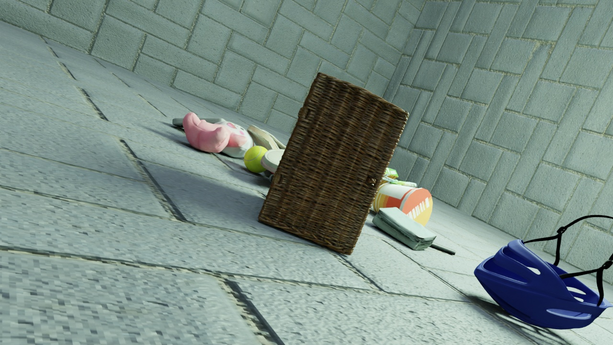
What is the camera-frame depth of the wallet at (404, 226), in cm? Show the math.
Opposite edges: (378, 211), (430, 246)
Real size parallel to the image plane ≈ 14.6 cm
Apparent size = √((430 − 378)² + (246 − 211)²) = 63 px
Focal length ≈ 440 px
Distance from the camera = focal length × real size / apparent size = 440 × 14.6 / 63 = 102.0 cm
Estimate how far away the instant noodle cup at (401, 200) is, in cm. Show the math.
Opposite edges: (376, 194), (432, 210)
Real size parallel to the image plane ≈ 16.1 cm
Apparent size = √((432 − 376)² + (210 − 194)²) = 58 px
Distance from the camera = focal length × real size / apparent size = 440 × 16.1 / 58 = 122.1 cm
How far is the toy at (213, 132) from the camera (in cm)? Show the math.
Opposite edges: (182, 125), (253, 143)
Real size parallel to the image plane ≈ 18.5 cm
Apparent size = √((253 − 182)² + (143 − 125)²) = 73 px
Distance from the camera = focal length × real size / apparent size = 440 × 18.5 / 73 = 111.5 cm
